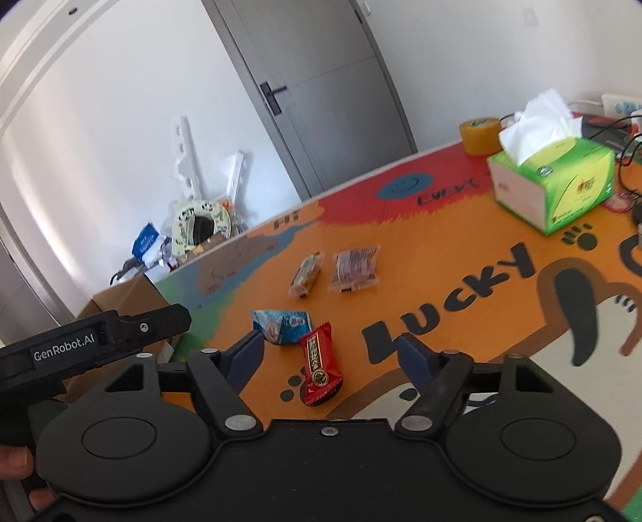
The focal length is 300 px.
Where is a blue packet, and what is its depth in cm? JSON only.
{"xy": [279, 327], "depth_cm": 25.6}
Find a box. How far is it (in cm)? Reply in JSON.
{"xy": [567, 178], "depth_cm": 20.1}
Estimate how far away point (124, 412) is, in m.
0.050
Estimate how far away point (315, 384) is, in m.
0.205
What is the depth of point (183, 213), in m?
1.543
